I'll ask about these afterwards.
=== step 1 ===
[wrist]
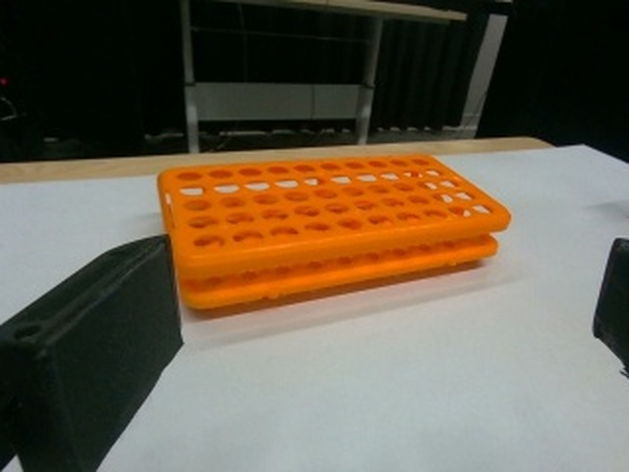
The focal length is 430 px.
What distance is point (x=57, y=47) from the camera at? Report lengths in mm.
1589 millimeters

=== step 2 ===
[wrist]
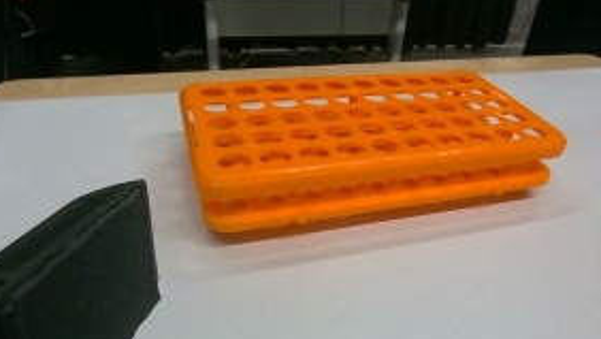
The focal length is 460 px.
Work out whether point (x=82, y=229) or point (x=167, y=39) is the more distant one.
Point (x=167, y=39)

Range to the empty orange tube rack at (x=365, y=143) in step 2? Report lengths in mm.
279 millimeters

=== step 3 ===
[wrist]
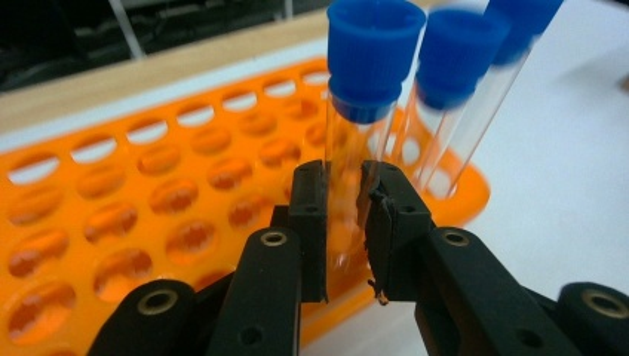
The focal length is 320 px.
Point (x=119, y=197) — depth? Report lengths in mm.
121 millimeters

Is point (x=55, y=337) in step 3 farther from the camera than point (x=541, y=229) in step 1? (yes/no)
No

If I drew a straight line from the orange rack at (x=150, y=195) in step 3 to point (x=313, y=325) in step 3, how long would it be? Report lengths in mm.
77 millimeters

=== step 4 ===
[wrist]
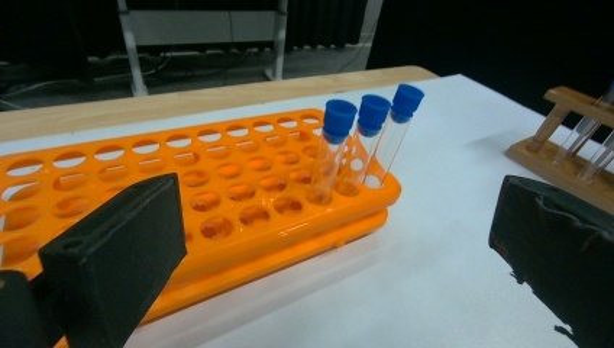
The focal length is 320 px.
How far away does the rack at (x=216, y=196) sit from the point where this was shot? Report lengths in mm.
196 millimeters

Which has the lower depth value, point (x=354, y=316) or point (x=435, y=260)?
Point (x=354, y=316)

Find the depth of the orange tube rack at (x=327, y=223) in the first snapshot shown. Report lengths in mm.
283 millimeters

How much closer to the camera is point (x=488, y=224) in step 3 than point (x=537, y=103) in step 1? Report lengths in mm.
1195 millimeters

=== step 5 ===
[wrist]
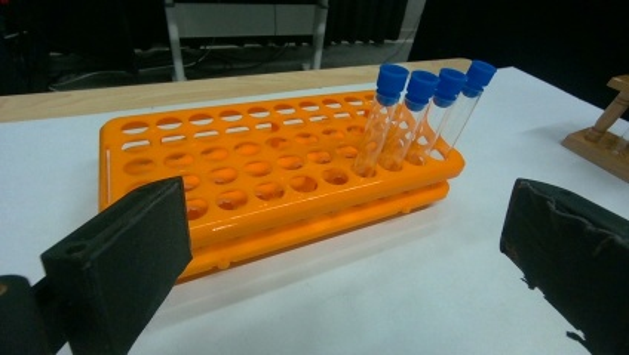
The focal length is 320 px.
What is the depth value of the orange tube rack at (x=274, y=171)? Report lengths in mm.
208 millimeters

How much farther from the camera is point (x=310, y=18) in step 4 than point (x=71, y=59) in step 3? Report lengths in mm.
732 millimeters

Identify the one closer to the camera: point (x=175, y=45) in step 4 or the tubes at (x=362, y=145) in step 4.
The tubes at (x=362, y=145) in step 4

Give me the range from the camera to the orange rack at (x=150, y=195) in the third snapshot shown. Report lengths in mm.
122 millimeters

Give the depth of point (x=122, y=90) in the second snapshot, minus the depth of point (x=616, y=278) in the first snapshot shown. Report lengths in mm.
390 millimeters

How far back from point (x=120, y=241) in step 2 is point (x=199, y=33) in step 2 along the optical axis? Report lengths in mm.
2122 millimeters

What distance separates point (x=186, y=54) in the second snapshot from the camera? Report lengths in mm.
2219 millimeters

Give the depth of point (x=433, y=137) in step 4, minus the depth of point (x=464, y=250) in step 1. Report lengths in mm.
73 millimeters

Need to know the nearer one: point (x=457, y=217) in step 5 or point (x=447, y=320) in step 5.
Point (x=447, y=320) in step 5

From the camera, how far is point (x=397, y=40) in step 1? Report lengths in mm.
2258 millimeters

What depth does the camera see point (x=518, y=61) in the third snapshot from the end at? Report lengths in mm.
86 millimeters

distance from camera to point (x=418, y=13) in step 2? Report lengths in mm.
2367 millimeters

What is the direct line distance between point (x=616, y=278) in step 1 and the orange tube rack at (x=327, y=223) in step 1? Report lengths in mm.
209 millimeters

